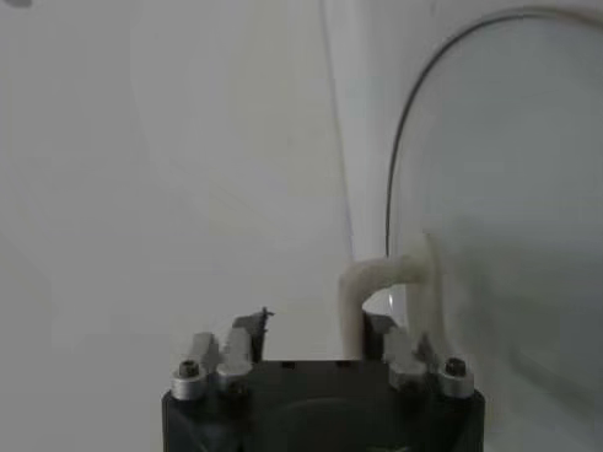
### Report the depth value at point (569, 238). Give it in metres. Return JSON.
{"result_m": 0.14}

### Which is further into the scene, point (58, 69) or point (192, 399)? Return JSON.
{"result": "point (58, 69)"}

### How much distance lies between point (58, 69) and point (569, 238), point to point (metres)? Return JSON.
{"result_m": 0.55}

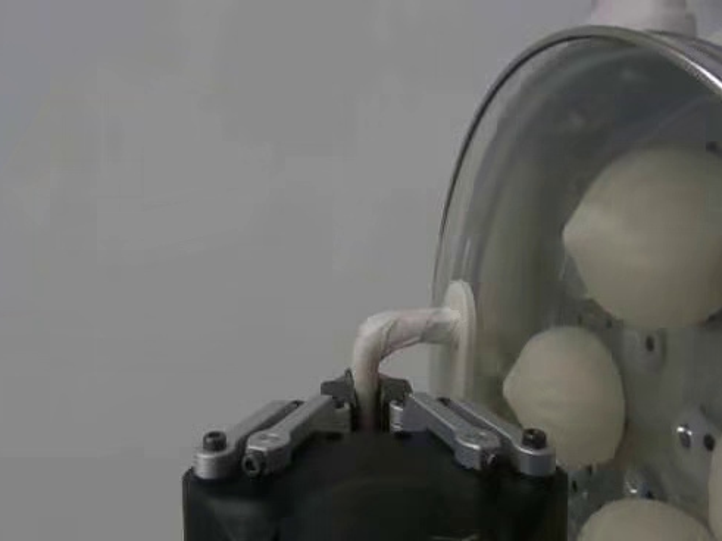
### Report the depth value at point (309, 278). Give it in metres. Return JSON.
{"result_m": 0.55}

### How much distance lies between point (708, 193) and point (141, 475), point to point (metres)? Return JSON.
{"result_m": 0.58}

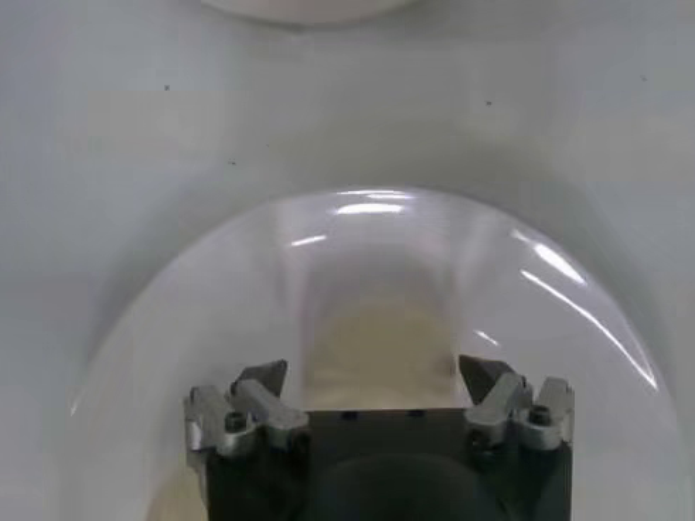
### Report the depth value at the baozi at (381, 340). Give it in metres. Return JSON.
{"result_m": 0.25}

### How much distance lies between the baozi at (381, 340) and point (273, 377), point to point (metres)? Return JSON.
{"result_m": 0.07}

